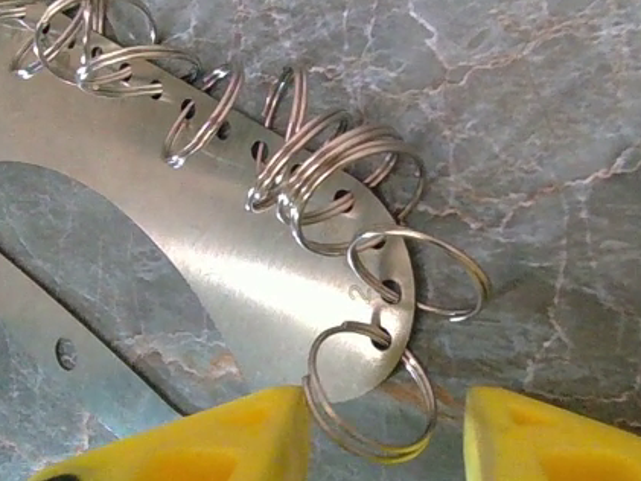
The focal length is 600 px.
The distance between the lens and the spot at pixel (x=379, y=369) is 104 mm.
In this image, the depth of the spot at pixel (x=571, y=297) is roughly 86 mm.
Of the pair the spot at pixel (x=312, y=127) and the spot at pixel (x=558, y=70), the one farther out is the spot at pixel (x=312, y=127).
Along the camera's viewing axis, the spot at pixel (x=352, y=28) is 101 mm out.
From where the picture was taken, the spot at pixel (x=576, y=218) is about 84 mm away.
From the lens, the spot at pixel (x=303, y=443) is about 93 mm away.
